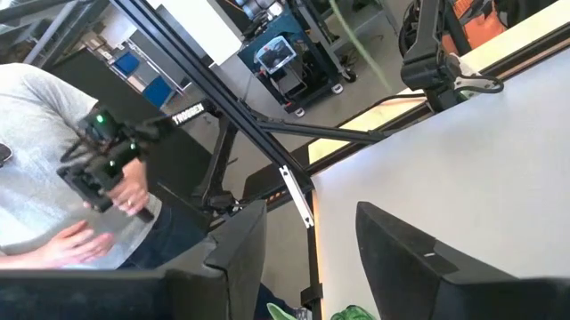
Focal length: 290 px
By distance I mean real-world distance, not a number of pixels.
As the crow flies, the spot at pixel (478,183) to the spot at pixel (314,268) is 330 millimetres.
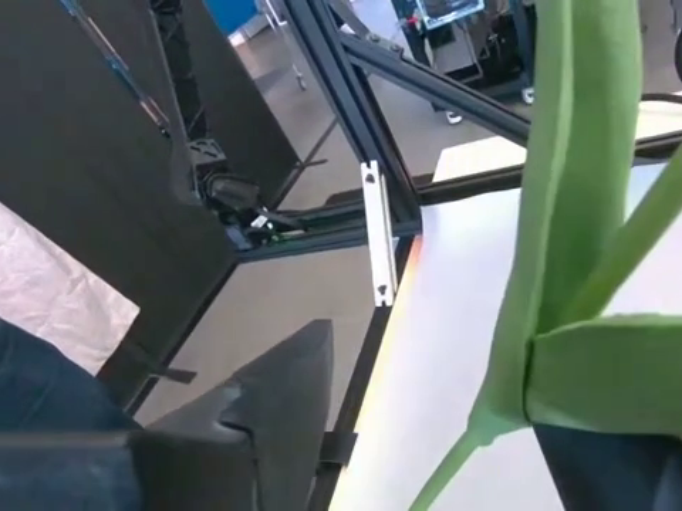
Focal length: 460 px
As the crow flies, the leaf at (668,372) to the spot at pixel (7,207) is 2083 millimetres.
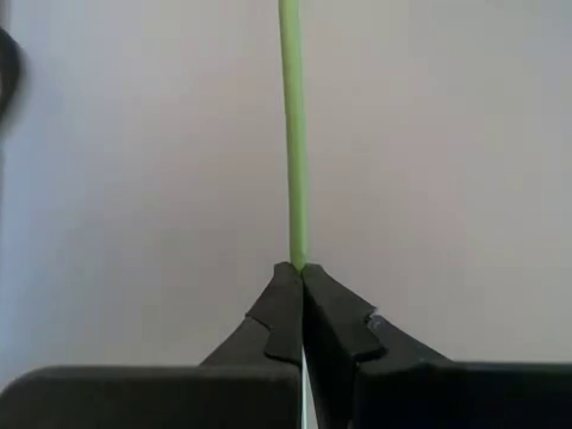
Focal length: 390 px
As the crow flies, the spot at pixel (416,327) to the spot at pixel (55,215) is 169 millimetres.
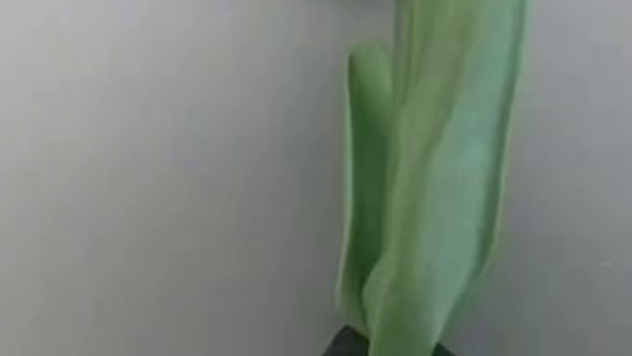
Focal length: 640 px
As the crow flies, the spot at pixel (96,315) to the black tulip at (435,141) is 58 millimetres.
